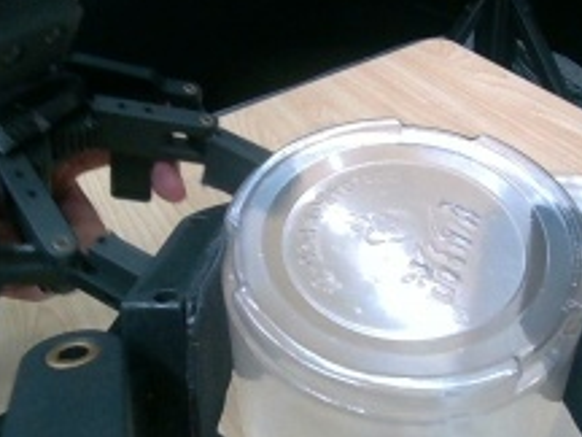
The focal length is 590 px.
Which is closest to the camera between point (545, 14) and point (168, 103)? point (168, 103)
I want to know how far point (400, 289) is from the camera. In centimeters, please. approximately 7.9 centimetres
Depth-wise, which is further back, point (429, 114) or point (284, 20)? point (284, 20)
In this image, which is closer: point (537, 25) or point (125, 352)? point (125, 352)
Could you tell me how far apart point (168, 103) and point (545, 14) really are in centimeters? approximately 150.8 centimetres
